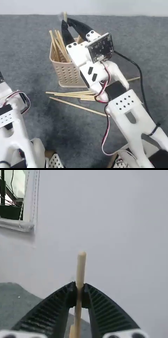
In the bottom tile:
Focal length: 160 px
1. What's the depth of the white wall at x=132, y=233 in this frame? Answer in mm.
about 363 mm
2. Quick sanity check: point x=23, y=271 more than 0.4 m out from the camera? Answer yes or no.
yes
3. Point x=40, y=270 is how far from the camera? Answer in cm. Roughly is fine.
about 53 cm
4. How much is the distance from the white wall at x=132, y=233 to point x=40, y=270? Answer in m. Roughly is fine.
about 0.32 m
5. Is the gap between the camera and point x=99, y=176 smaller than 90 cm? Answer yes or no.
yes
